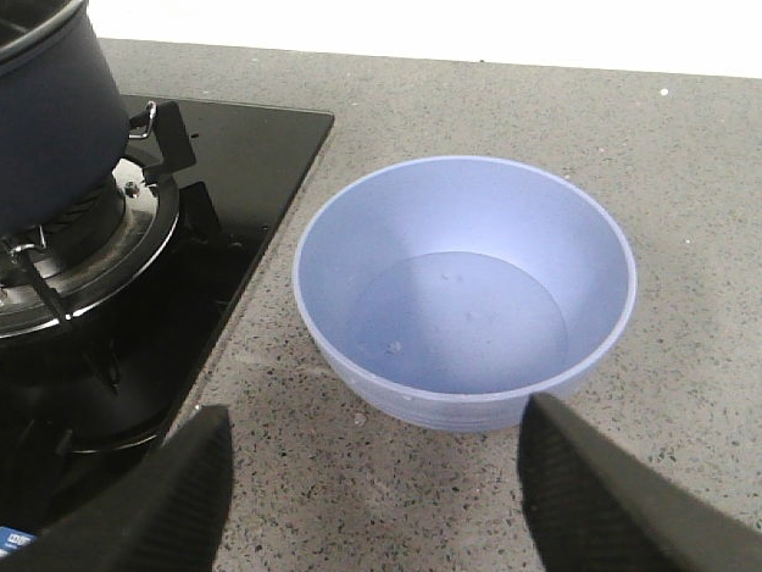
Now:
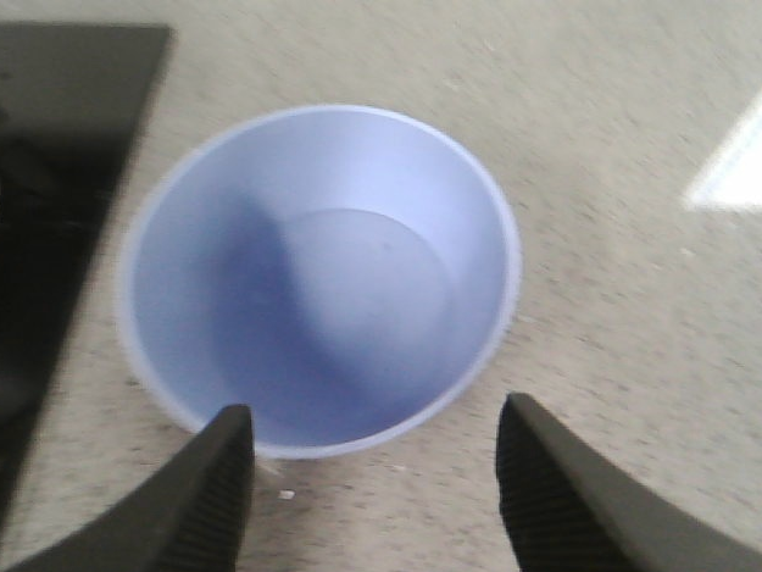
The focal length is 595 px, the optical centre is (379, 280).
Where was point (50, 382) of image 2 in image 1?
[197, 365]
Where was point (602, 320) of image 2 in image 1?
[710, 379]
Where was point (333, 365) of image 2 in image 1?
[448, 380]
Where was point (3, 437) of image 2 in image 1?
[151, 403]
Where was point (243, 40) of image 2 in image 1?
[387, 130]
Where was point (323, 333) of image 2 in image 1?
[441, 353]
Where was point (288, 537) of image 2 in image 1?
[393, 527]
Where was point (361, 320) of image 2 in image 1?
[477, 346]
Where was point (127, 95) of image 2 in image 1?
[290, 159]
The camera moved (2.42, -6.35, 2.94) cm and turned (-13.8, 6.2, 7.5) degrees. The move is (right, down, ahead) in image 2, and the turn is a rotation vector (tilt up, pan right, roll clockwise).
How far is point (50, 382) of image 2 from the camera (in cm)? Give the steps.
In image 1: (197, 365)
Lens distortion: small
Without the rotation = (197, 365) rotated by (13.8, -6.2, -7.5) degrees = (130, 250)
Disparity in y = 250 − 382 = -132 px
Pixels from centre = 250 − 280 = -30 px
Depth = (focal length × move down − pixels from centre × move ahead) / disparity = (595 × (-6.35) − (-30) × 2.94) / (-132) = (-3778.25 − (-88.2)) / (-132) = -3690.05 / (-132) = 28.0 cm
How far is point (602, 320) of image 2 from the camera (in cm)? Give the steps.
In image 1: (710, 379)
Lens distortion: small
Without the rotation = (710, 379) rotated by (13.8, -6.2, -7.5) degrees = (630, 196)
Disparity in y = 196 − 320 = -124 px
Pixels from centre = 196 − 280 = -84 px
Depth = (focal length × move down − pixels from centre × move ahead) / disparity = (595 × (-6.35) − (-84) × 2.94) / (-124) = (-3778.25 − (-246.96)) / (-124) = -3531.29 / (-124) = 28.5 cm
